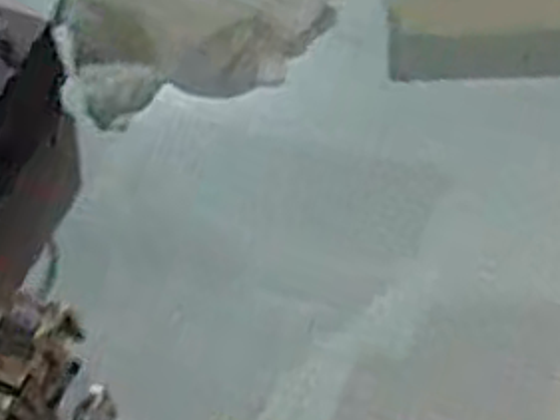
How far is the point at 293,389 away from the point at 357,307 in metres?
0.040

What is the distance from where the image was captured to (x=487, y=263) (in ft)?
1.453

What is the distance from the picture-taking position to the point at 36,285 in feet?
1.452

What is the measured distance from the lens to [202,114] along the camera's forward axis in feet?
1.604

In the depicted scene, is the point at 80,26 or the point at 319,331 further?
the point at 80,26

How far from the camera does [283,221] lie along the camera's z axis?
17.91 inches

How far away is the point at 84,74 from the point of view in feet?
1.621

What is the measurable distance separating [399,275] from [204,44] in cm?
14.0

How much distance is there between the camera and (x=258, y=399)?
422 millimetres

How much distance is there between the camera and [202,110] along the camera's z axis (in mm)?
490

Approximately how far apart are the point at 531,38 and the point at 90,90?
0.634 feet

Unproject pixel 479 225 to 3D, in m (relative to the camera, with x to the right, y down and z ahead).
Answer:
(0.079, 0.006, 0.450)

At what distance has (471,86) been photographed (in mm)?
486

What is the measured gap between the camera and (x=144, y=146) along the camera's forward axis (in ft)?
1.563

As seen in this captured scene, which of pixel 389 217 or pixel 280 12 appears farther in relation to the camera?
pixel 280 12

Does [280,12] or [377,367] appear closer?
[377,367]

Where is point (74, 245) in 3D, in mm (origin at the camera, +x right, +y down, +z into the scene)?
(-81, 14, 449)

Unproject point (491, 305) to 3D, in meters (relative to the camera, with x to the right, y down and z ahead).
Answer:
(0.081, 0.037, 0.434)

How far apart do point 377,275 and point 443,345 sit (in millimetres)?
37

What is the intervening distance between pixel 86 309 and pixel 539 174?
0.628ft

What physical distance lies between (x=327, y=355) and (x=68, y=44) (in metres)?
0.183
